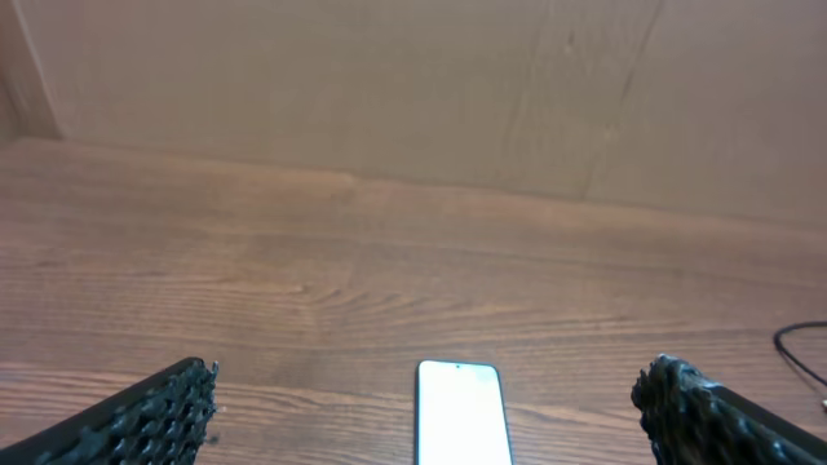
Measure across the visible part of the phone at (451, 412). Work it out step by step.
Real size ~ 7.6 cm
Edges: (416, 412), (504, 412)
Apparent size = 504 - 416 = 88 px
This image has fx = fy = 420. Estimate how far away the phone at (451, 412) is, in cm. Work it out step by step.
Distance from the camera = focal length * real size / apparent size = 420 * 7.6 / 88 = 36.3 cm
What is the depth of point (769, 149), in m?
0.64
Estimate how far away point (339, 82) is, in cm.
57.5
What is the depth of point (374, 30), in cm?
53.8
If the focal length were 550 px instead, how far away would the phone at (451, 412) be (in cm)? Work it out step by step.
Distance from the camera = focal length * real size / apparent size = 550 * 7.6 / 88 = 47.5 cm
